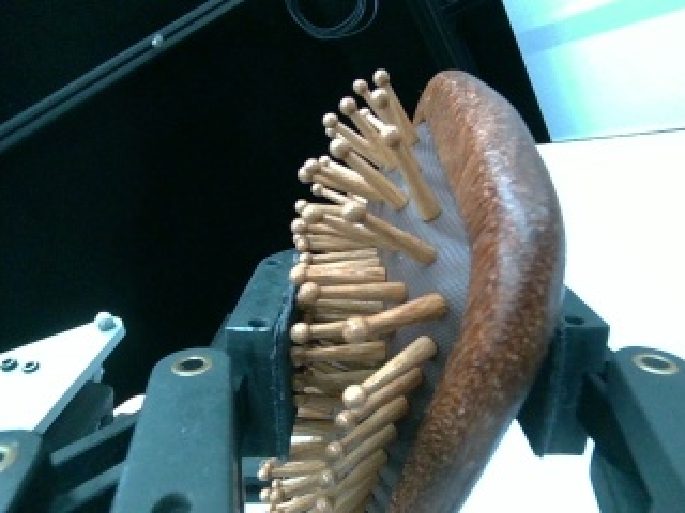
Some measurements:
Q1. Estimate the distance between the camera and the surface at (245, 249).
a) 217.4 centimetres
b) 128.8 centimetres
c) 76.3 centimetres
A1. b

Q2. Now find how far the surface at (73, 43) is from the surface at (245, 249).
a) 28.1 centimetres
b) 41.1 centimetres
c) 60.3 centimetres
d) 19.1 centimetres
A2. c

Q3. Checking: how far is the surface at (609, 283) from my camera right now?
a) 3.8 centimetres
b) 15.3 centimetres
c) 30.7 centimetres
d) 7.6 centimetres
A3. c

Q4. Is the surface at (153, 163) farther from the camera than the surface at (609, 45), or is it the other way around?
a) the surface at (609, 45)
b) the surface at (153, 163)
A4. a

Q5. Out of the surface at (73, 43) and the surface at (266, 413), which is closer in?
a) the surface at (266, 413)
b) the surface at (73, 43)
A5. a

